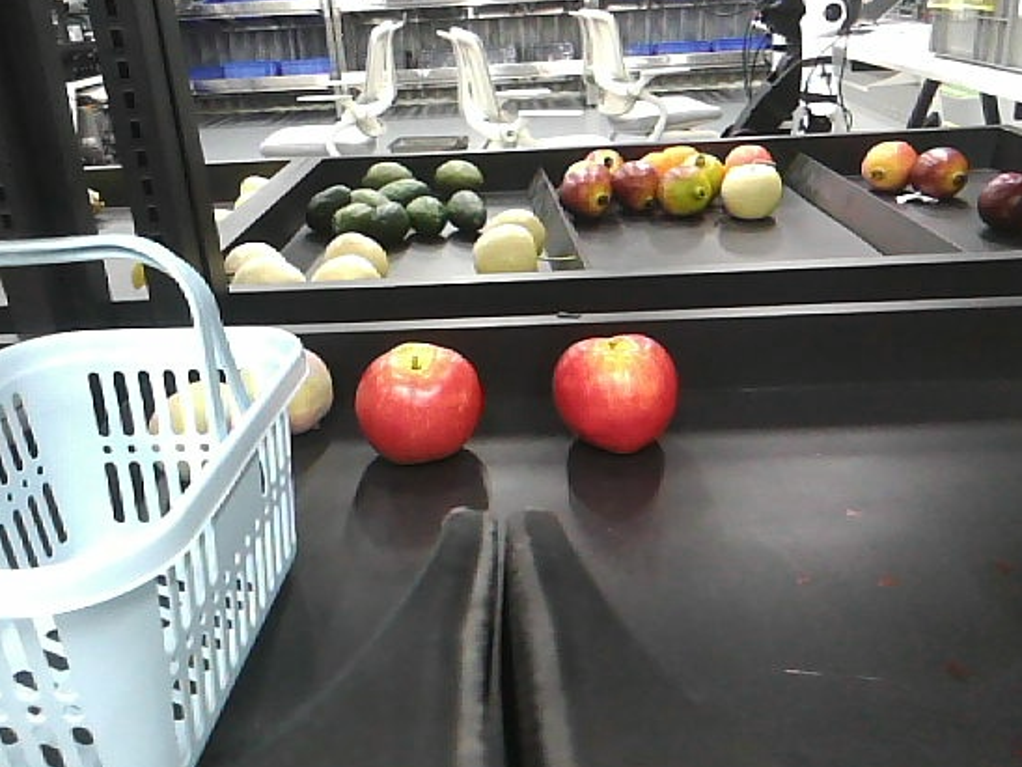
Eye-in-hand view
Using a camera-centered coordinate system with x right, y down, z forward, where is the red apple, in millimetres? -> [86, 23, 684]
